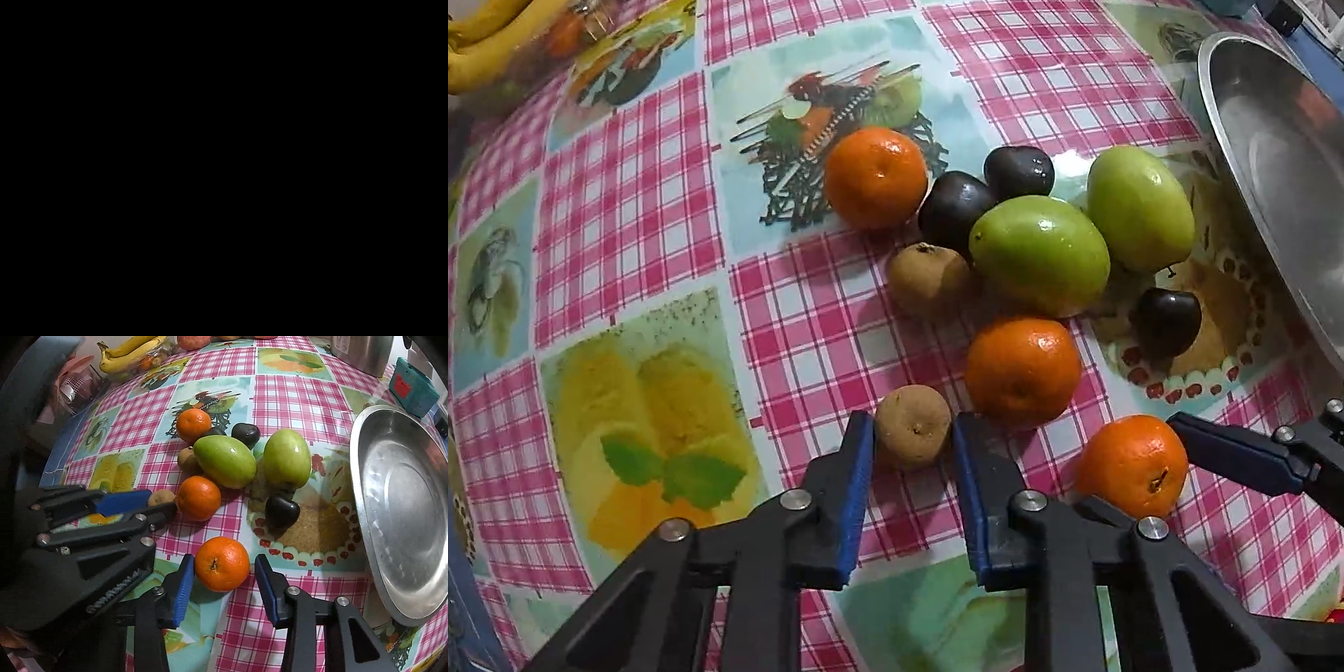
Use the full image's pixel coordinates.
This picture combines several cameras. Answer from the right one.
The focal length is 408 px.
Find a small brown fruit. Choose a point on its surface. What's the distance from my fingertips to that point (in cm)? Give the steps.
Where the fingertips would meet: at (906, 422), depth ≈ 13.1 cm
Small brown fruit: at (911, 428), depth ≈ 11.4 cm
Ahead = object depth − fingertip depth = 11.4 − 13.1 = -1.7 cm
Right of the fingertips ≈ 0.1 cm
Down from the fingertips ≈ -0.3 cm
Straight-line distance = √(ahead² + right² + down²) = √((-1.7)² + 0.1² + (-0.3)²) = 1.7 cm
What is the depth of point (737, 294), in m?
0.14
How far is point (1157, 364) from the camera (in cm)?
13.7
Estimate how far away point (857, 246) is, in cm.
14.8
